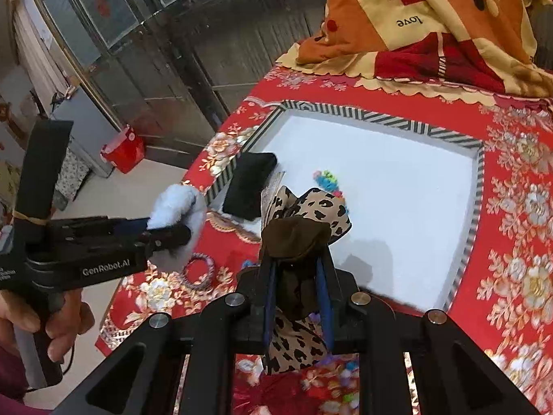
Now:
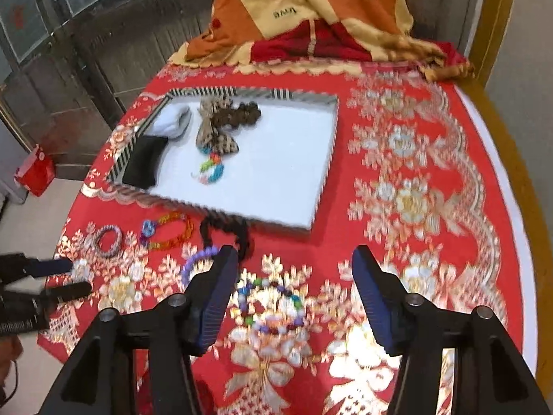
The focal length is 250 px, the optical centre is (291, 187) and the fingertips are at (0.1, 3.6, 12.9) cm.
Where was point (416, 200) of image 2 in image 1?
[541, 281]
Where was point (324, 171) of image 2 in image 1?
[463, 235]
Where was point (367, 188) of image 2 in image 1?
[501, 263]
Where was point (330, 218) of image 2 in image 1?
[459, 294]
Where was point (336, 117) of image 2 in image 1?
[478, 165]
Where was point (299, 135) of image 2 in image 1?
[436, 182]
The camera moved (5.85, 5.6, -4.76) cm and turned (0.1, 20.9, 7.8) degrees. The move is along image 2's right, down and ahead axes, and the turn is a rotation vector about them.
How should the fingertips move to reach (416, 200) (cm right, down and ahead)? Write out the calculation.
In image 1: (541, 281)
Lens distortion: too large to triangulate
Depth by eye ≈ 29.9 cm
Right of the camera ≈ 16.4 cm
Down from the camera ≈ 1.7 cm
From the fingertips = (right, down, depth) − fingertips = (16.4, 1.7, 29.9) − (0.1, 3.6, 12.9) = (16.3, -1.9, 17.0) cm
Would closing now pinch that exact spot? no
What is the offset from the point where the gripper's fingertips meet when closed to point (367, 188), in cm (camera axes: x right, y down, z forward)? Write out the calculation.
In image 1: (501, 263)
Lens distortion: too large to triangulate
Depth by eye ≈ 31.5 cm
Right of the camera ≈ 10.0 cm
Down from the camera ≈ 0.2 cm
From the fingertips = (right, down, depth) − fingertips = (10.0, 0.2, 31.5) − (0.1, 3.6, 12.9) = (9.9, -3.4, 18.6) cm
Would closing now pinch that exact spot? no
